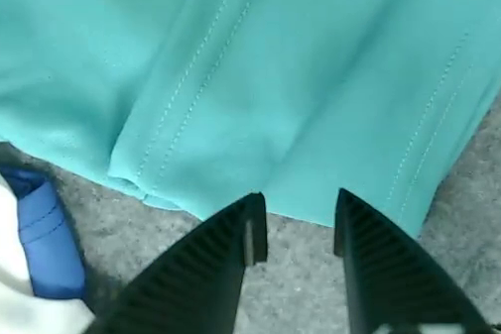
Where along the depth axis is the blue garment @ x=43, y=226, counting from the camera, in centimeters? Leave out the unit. 17.1
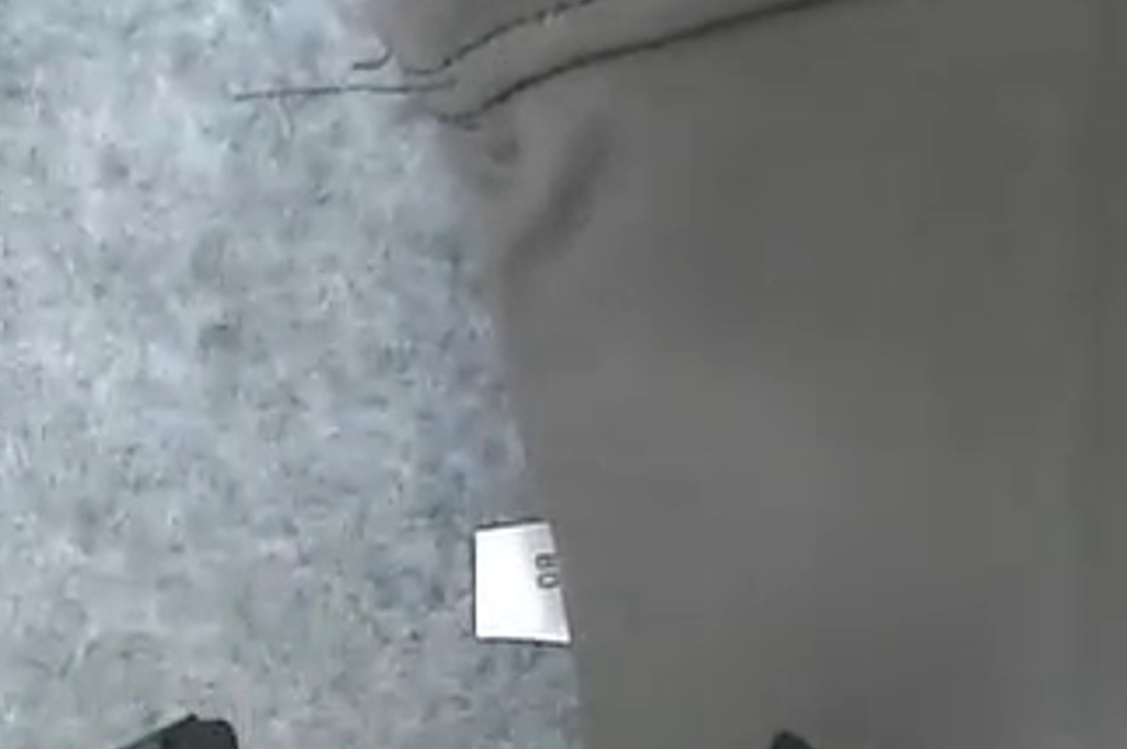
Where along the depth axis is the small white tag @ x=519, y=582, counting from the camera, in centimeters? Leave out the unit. 19.6
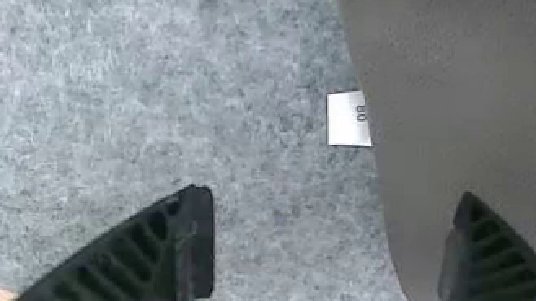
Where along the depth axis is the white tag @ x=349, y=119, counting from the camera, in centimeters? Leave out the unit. 19.5
